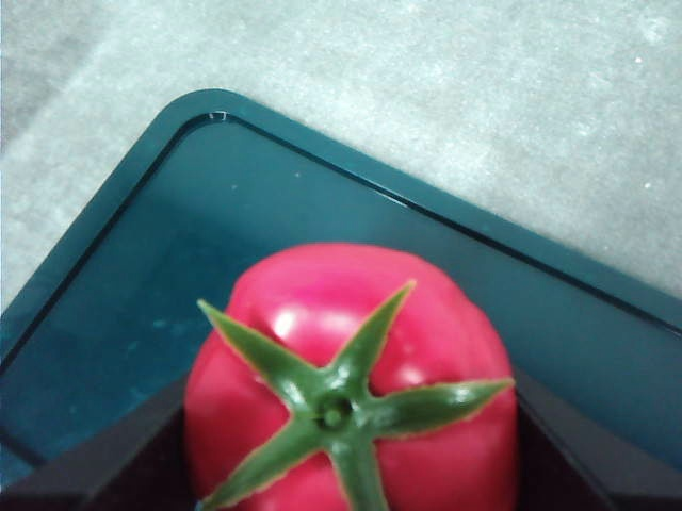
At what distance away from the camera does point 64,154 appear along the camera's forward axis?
0.669 feet

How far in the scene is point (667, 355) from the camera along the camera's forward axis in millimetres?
164

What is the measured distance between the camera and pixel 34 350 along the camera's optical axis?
0.173 meters

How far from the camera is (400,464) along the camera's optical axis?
0.216 ft

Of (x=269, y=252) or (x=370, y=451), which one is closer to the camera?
(x=370, y=451)

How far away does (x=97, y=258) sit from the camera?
0.184 metres

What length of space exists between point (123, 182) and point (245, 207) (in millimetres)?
50

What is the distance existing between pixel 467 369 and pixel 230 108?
163mm

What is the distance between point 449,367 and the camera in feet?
0.236

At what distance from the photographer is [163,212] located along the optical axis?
0.190m

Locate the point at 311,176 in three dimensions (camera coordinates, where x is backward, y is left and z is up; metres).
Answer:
(-0.192, 0.015, 0.031)

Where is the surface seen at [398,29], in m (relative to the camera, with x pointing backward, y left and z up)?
(-0.219, -0.022, 0.102)

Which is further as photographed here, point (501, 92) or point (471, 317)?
point (501, 92)

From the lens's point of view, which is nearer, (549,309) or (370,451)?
(370,451)

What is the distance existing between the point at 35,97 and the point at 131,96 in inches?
1.73

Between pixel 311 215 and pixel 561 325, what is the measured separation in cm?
9.9

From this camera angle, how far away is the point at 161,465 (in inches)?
3.07

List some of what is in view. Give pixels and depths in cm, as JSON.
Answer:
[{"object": "tray", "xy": [161, 267], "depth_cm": 18.2}, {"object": "tomato", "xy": [353, 373], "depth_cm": 6.8}]
